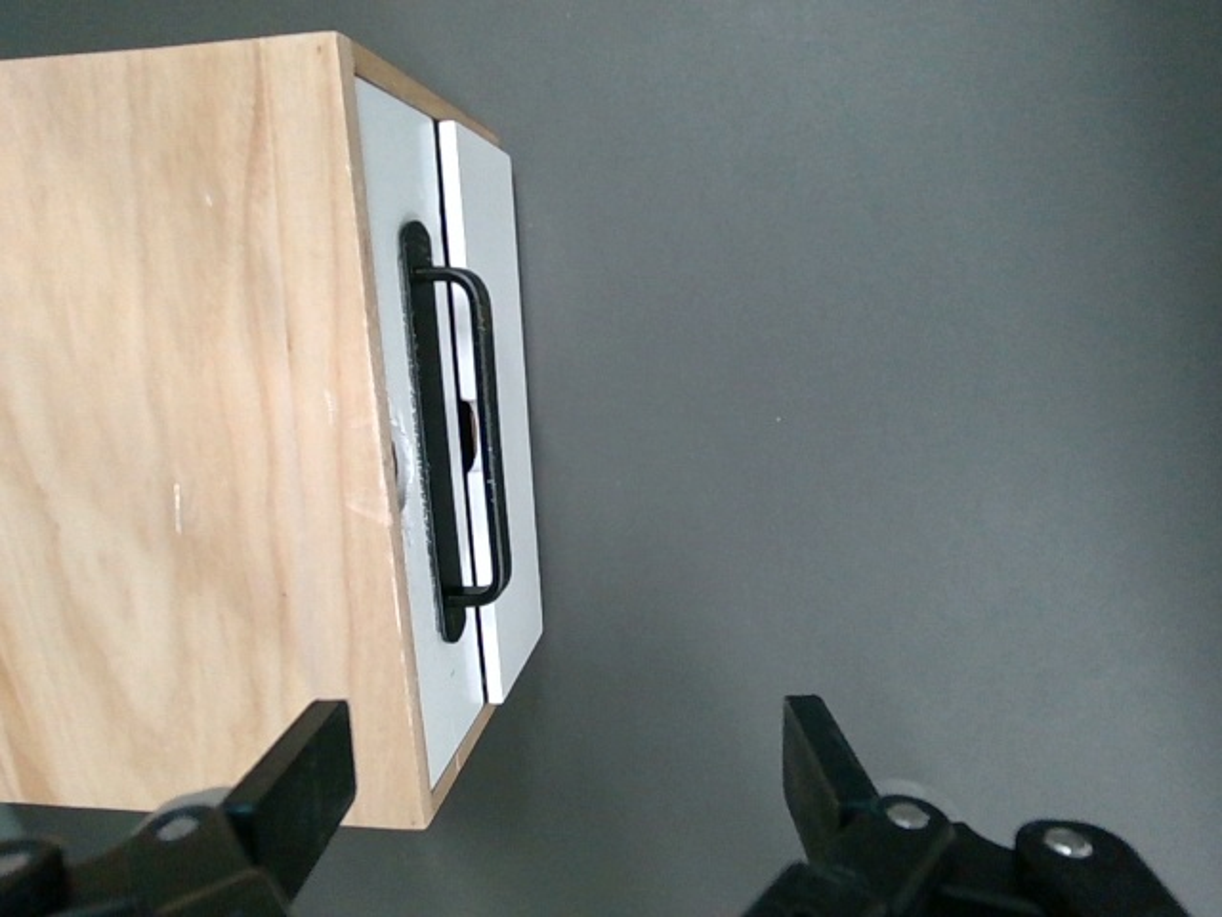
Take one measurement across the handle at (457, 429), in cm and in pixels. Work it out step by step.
Real size ≈ 16.6 cm
Edge pixels: (445, 265), (471, 606)
Size in pixels = √((471 − 445)² + (606 − 265)²) = 342 px
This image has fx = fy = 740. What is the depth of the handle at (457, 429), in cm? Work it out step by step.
Depth = focal length × real size / size in pixels = 740 × 16.6 / 342 = 35.9 cm
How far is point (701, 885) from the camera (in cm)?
57.6
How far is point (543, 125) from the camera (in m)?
0.470
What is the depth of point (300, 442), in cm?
31.2
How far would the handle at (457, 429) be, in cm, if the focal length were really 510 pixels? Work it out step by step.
Depth = focal length × real size / size in pixels = 510 × 16.6 / 342 = 24.8 cm
